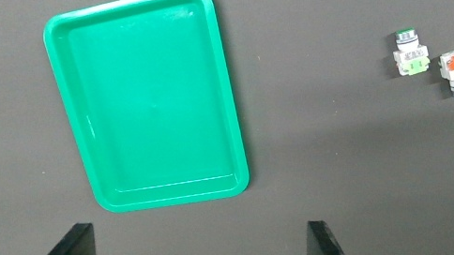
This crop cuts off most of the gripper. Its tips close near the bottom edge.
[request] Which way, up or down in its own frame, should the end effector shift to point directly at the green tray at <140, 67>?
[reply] Up.
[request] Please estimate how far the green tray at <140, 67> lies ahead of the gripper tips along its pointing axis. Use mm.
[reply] Roughly 414 mm.
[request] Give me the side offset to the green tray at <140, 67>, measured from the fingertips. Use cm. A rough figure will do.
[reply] 12 cm to the left.
